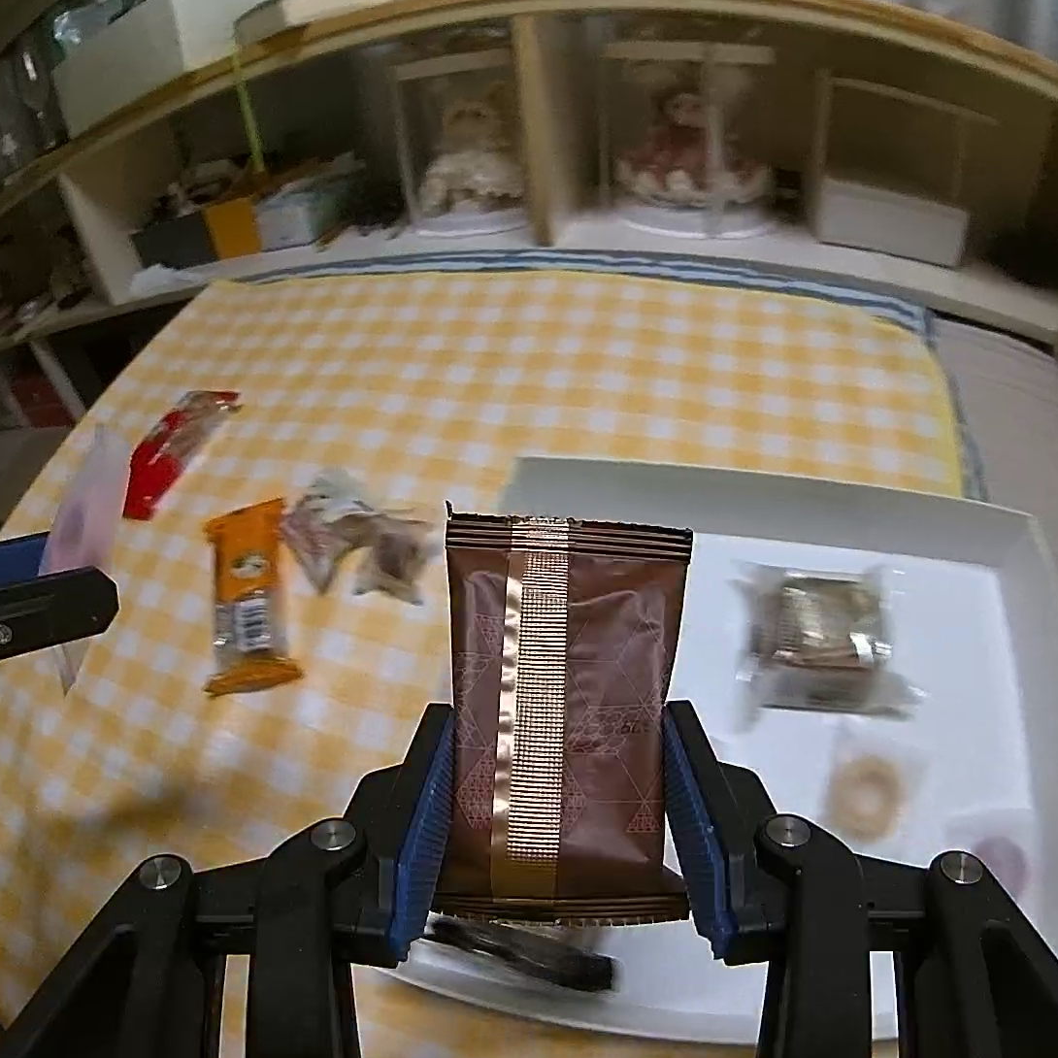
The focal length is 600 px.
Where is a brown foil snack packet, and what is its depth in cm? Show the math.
Location: (563, 694)
Edge pixels: (456, 717), (659, 723)
Span in pixels = √((659 − 456)² + (723 − 717)²) = 203 px
Physical span ≈ 3.7 cm
Depth = focal length × physical span / span in pixels = 600 × 3.7 / 203 = 10.9 cm
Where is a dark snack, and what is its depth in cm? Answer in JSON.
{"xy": [528, 957], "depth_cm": 20.3}
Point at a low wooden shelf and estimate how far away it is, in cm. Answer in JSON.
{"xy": [538, 122], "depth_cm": 42.4}
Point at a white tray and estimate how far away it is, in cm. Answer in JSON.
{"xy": [1022, 549], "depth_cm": 26.6}
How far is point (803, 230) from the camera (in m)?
0.521
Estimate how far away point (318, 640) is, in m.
0.313
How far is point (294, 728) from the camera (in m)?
0.285
